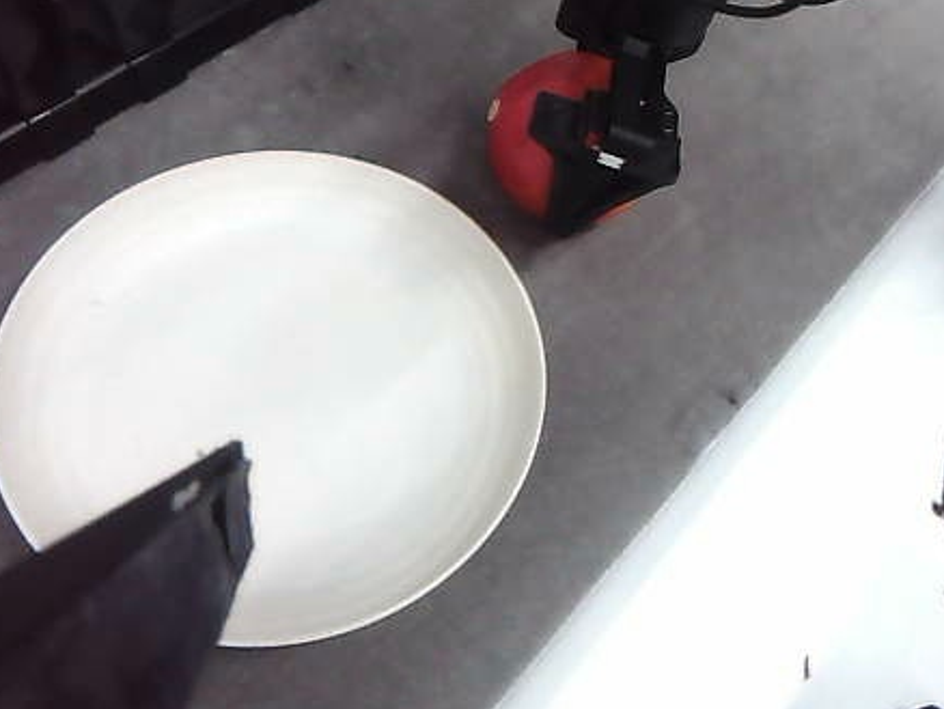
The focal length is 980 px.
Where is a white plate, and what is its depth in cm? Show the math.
Position in the image: (300, 304)
Edge pixels: (34, 267), (505, 507)
Apparent size = √((505 − 34)² + (507 − 267)²) = 529 px
Actual size ≈ 20.3 cm
Depth = focal length × actual size / apparent size = 980 × 20.3 / 529 = 37.6 cm
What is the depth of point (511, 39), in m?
0.54
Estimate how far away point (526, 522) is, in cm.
39.3
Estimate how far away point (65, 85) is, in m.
0.42
